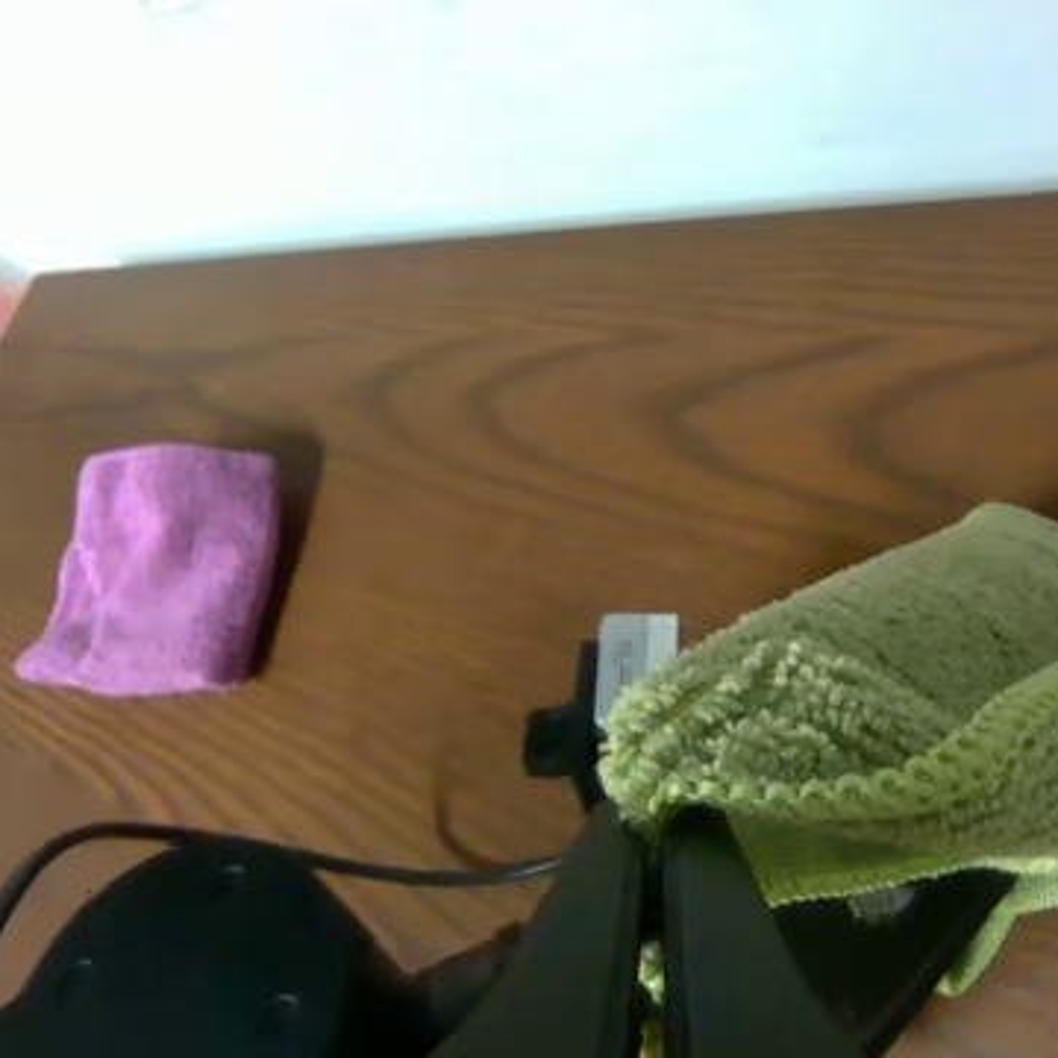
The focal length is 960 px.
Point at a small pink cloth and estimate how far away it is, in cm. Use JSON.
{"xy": [168, 556], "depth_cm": 48.9}
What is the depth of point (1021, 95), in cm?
36.2
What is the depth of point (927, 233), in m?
0.384
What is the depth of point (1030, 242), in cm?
35.9
